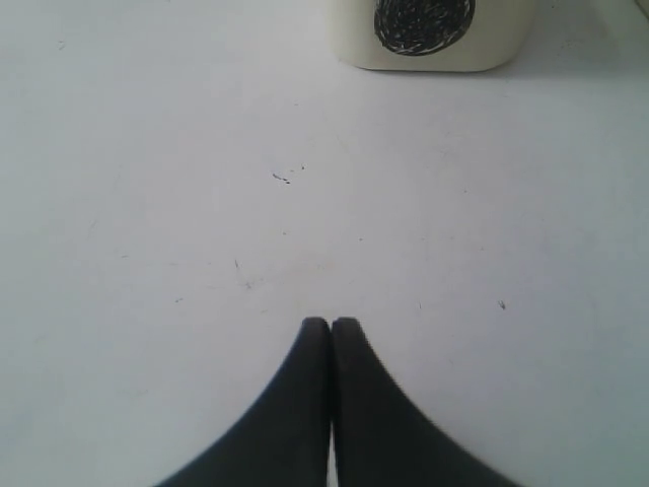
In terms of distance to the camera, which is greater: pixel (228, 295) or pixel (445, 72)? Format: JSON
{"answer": "pixel (445, 72)"}
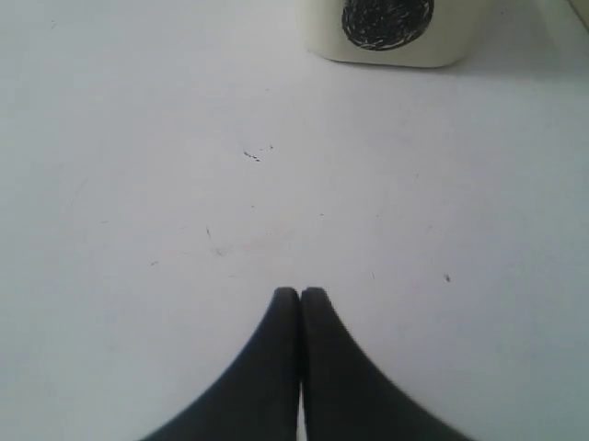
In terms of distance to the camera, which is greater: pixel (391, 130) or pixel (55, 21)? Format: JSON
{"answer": "pixel (55, 21)"}
